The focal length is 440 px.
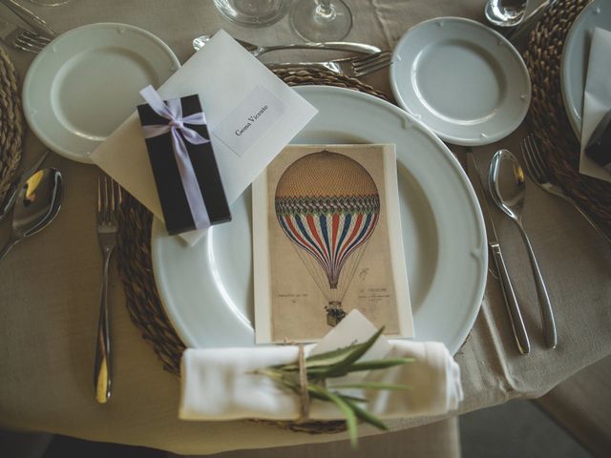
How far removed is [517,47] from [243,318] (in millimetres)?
594

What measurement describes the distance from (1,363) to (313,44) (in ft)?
1.89

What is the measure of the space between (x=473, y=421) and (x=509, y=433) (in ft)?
0.37

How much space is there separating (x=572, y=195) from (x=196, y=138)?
20.5 inches

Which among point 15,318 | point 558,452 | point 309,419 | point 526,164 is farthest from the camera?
point 558,452

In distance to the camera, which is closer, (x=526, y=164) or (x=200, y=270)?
(x=200, y=270)

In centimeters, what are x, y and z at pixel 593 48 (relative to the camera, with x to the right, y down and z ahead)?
(42, -26, 64)

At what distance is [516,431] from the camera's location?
1.30 m

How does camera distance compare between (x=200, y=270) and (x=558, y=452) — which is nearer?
(x=200, y=270)

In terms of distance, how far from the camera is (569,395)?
2.74 feet

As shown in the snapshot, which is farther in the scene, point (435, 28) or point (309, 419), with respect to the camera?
point (435, 28)

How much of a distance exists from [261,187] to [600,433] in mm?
778

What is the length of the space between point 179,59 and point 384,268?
0.41 metres

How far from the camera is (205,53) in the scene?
1.86 ft

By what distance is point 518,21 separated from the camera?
27.5 inches

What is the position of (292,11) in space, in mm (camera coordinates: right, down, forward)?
(-20, -343, 693)

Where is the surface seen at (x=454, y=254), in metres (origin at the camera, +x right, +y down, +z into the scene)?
(0.19, 0.03, 0.54)

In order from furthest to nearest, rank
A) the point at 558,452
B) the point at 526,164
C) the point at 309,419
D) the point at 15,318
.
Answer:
the point at 558,452, the point at 526,164, the point at 15,318, the point at 309,419

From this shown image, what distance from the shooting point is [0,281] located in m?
0.53

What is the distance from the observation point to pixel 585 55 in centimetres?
64

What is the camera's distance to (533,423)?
1.31 metres

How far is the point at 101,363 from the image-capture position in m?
0.50

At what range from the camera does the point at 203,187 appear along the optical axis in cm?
52
